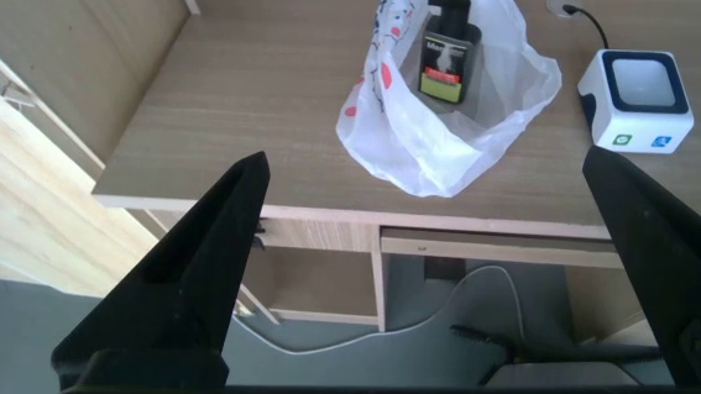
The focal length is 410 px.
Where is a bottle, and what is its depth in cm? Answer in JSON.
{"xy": [451, 35], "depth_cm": 44.3}
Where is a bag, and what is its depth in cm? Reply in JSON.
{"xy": [427, 143], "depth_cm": 39.3}
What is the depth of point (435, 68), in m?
0.487
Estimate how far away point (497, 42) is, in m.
0.545
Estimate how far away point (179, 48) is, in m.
0.579
